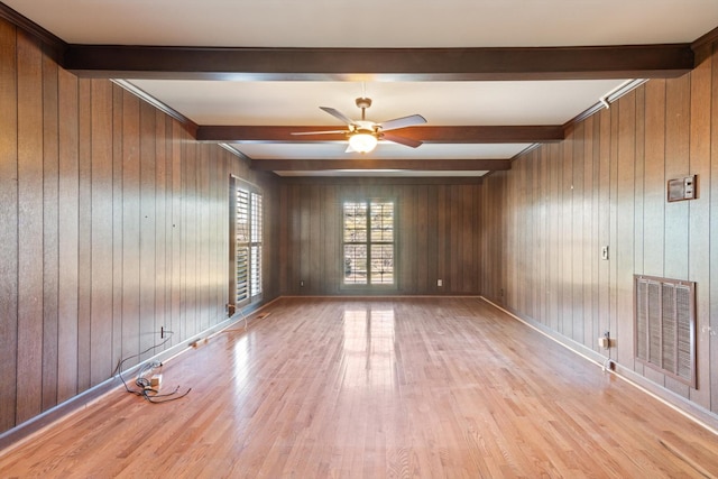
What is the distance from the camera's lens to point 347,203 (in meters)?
7.98

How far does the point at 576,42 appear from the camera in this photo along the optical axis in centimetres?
251

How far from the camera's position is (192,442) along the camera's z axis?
7.46ft

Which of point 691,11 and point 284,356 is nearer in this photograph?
point 691,11

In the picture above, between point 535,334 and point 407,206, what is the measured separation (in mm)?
3935

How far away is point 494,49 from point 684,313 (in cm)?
234

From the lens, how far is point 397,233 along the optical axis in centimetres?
799

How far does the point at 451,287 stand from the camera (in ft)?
26.1

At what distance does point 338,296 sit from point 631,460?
20.0ft

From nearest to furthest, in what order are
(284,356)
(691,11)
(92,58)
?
(691,11) < (92,58) < (284,356)

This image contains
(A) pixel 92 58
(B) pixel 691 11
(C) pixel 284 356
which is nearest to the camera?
(B) pixel 691 11

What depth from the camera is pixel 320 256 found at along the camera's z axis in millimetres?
7973

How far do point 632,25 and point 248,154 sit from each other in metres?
5.05

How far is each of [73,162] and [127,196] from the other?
1.96 feet

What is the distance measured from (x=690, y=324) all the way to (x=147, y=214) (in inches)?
179

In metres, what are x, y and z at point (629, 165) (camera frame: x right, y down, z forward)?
(2.39, -0.65, 3.24)

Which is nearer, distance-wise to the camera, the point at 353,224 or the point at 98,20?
the point at 98,20

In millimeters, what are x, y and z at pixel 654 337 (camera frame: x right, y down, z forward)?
(2376, 784, 2949)

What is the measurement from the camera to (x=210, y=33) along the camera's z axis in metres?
2.43

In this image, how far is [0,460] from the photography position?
6.86ft

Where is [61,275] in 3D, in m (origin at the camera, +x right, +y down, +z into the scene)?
(-2.07, 0.25, 2.55)

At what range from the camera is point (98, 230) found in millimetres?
2889

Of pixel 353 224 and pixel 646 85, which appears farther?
pixel 353 224
